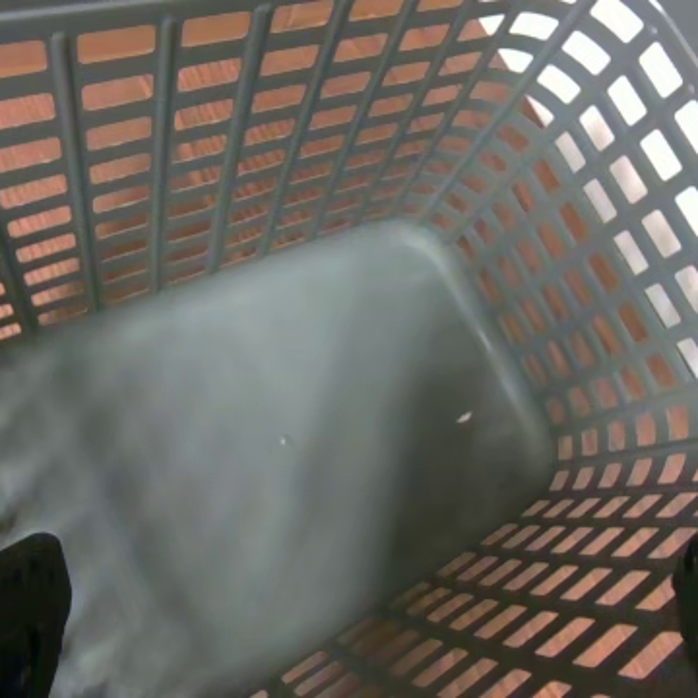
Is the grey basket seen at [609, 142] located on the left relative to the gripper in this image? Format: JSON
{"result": false}
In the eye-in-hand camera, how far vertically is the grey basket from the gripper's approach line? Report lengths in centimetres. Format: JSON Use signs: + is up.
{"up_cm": 2.2}
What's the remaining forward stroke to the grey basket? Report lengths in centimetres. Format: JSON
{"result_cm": 30.3}
